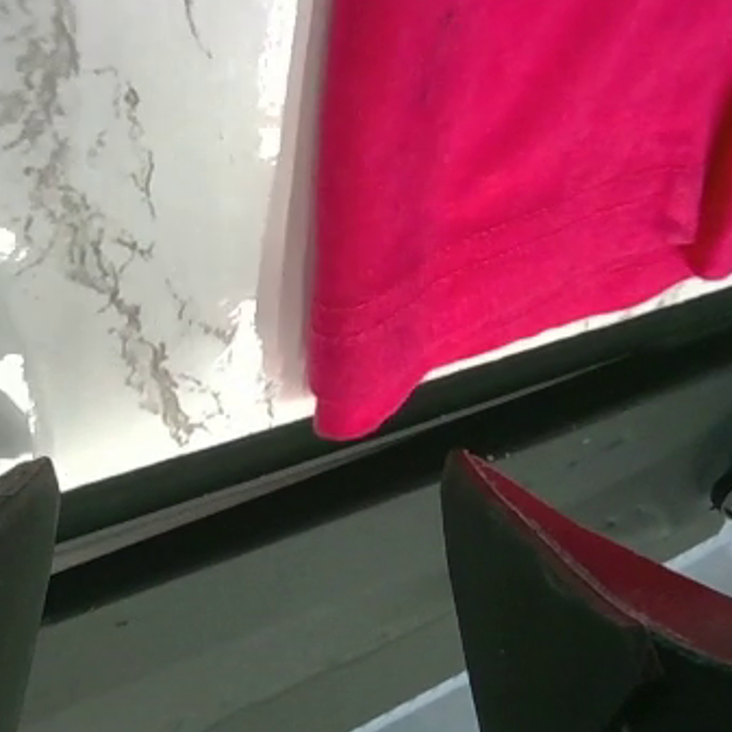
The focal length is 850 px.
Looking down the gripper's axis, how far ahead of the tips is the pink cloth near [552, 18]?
6.4 centimetres
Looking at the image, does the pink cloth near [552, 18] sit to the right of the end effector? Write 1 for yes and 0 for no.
1
